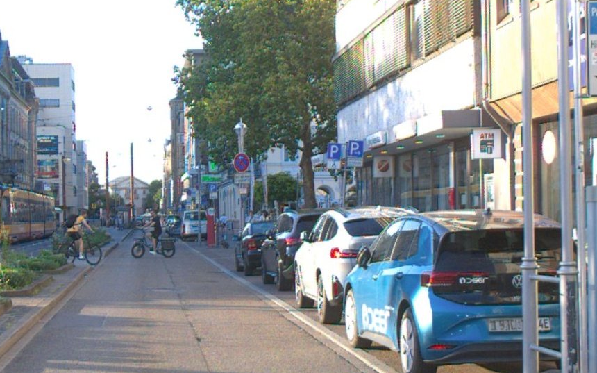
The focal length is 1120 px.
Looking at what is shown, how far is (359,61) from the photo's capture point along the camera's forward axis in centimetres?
3644

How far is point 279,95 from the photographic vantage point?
5224 cm

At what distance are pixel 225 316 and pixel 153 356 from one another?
16.8 ft

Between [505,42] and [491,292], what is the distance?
1279 centimetres

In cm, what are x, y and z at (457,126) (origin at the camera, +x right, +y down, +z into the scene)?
(327, -117, 2374)

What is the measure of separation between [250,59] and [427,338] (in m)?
44.6

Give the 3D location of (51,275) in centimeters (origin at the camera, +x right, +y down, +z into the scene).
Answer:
(-578, 197, 2580)

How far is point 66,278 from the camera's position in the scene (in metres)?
26.6

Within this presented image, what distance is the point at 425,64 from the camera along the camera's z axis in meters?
28.2

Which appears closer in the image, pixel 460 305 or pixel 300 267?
pixel 460 305

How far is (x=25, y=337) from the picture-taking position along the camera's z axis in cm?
1427

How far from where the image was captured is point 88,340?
13983mm

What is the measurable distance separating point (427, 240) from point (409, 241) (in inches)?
23.9

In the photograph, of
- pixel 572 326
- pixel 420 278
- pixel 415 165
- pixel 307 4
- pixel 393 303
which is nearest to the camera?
pixel 572 326

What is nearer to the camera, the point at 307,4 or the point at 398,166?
the point at 398,166

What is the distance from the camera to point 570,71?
28.4 ft

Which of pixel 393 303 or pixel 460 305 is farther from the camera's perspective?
pixel 393 303

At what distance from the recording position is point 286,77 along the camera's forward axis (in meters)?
52.7

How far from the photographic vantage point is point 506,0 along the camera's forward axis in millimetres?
22740

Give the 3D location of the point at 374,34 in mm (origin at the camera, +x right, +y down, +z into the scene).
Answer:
(2236, -4299, 33815)

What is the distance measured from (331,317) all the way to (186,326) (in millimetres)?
2096

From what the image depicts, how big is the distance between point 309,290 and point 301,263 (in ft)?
1.96

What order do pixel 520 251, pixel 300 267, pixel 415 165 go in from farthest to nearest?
1. pixel 415 165
2. pixel 300 267
3. pixel 520 251
